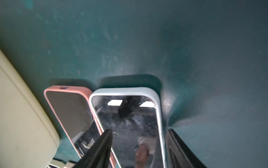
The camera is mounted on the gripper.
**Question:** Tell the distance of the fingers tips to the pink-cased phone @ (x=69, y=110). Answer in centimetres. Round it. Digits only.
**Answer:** 10

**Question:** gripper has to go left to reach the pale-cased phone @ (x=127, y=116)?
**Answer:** Yes.

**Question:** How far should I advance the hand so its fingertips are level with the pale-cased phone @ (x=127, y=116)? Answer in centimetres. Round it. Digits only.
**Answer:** 1

